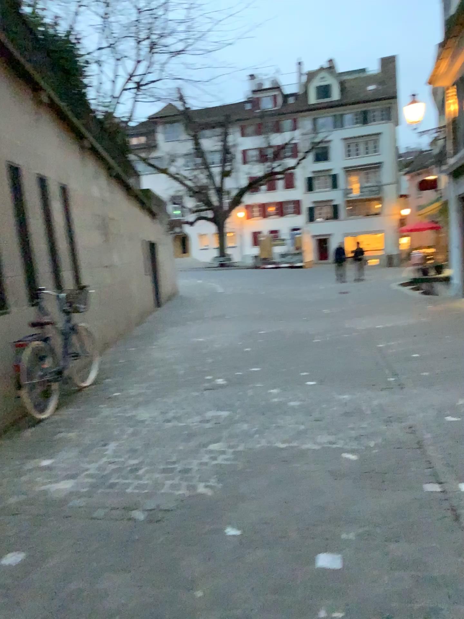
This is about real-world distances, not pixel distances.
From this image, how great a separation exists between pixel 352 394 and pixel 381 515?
2204 millimetres

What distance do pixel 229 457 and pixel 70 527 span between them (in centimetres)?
120

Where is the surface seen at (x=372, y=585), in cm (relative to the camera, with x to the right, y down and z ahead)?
(59, 118, 214)

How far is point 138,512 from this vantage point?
2.81 meters

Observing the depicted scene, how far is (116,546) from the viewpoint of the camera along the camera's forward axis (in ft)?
8.15

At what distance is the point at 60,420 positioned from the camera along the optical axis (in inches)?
175

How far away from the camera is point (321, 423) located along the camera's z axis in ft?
13.6

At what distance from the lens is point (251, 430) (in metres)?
4.03

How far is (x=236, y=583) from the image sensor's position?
7.16ft

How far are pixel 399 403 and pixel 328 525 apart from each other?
2185 millimetres

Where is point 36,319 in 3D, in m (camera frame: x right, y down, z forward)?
(-1.83, 0.15, 4.82)

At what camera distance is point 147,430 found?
4.11m

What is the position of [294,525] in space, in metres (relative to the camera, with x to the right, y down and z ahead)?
(0.33, 1.13, 2.62)

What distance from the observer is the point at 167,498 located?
9.73ft

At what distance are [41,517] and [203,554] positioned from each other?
0.97 m

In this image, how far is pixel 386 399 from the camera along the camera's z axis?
469 cm
